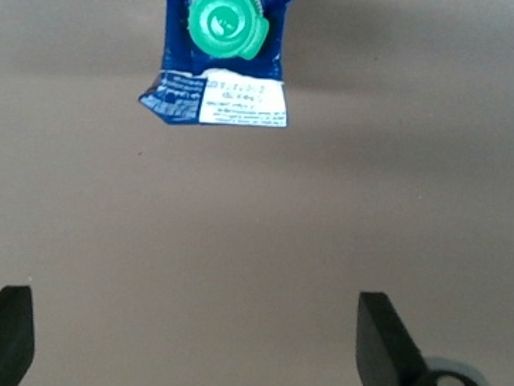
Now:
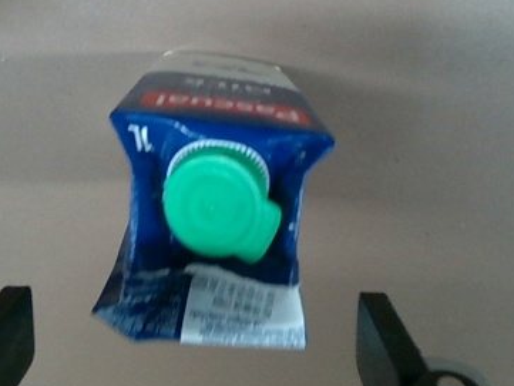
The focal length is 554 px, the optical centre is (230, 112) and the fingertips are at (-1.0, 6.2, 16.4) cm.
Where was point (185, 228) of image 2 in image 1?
[203, 38]
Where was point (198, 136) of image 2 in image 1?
out of view
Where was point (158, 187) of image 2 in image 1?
[184, 15]
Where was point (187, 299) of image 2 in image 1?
[204, 95]
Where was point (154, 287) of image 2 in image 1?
[181, 85]
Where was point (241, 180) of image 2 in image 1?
[242, 4]
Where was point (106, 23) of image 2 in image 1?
out of view
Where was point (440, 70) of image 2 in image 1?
out of view
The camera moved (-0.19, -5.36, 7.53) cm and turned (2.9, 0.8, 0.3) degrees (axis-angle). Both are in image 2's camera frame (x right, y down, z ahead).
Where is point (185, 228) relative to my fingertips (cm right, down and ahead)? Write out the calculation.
Same point in image 1: (203, 38)
Lens distortion: small
Without the rotation = (203, 38) rotated by (-2.9, -0.8, -0.3) degrees = (195, 66)
Shift in y = 66 - 228 = -162 px
Pixels from centre = 66 - 112 = -46 px
Depth = (focal length * move down - pixels from centre * move ahead) / shift = (554 * (-5.36) - (-46) * 7.53) / (-162) = (-2969.44 - (-346.38)) / (-162) = -2623.06 / (-162) = 16.2 cm
Right of the camera = (x - centre x) * depth / focal length = (185 - 230) * 16.2 / 554 = -1.3 cm
Down from the camera = (y - centre y) * depth / focal length = (228 - 112) * 16.2 / 554 = 3.4 cm
From the fingertips = (right, down, depth) - fingertips = (-1.3, 3.4, 16.2) - (-1.0, 6.2, 16.4) = (-0.3, -2.8, -0.2) cm
If I closed now, would that point be between the fingertips? no
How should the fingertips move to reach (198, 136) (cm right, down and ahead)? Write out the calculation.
Same point in image 1: out of view, so can't triangulate
Depth ≈ 16.9 cm
Right of the camera = (x - centre x) * depth / focal length = (198 - 230) * 16.9 / 554 = -1.0 cm
Down from the camera = (y - centre y) * depth / focal length = (136 - 112) * 16.9 / 554 = 0.7 cm
From the fingertips = (right, down, depth) - fingertips = (-1.0, 0.7, 16.9) - (-1.0, 6.2, 16.4) = (0.0, -5.5, 0.5) cm
If I closed now, would that point be between the fingertips? no
